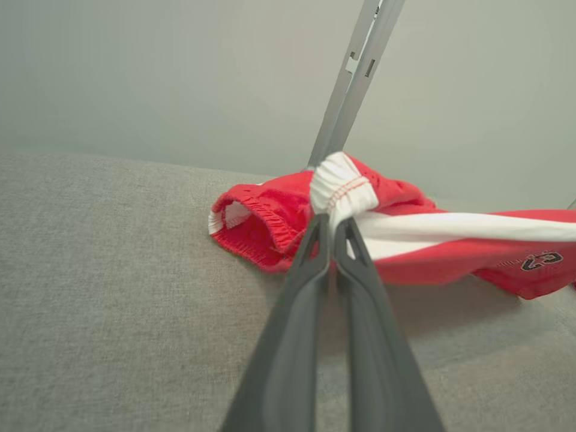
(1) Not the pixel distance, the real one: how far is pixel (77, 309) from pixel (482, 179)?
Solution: 95.9 cm
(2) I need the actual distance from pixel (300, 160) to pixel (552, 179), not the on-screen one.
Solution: 88.9 cm
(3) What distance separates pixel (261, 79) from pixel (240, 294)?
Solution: 45.5 cm
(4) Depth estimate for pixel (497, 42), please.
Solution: 56.4 cm
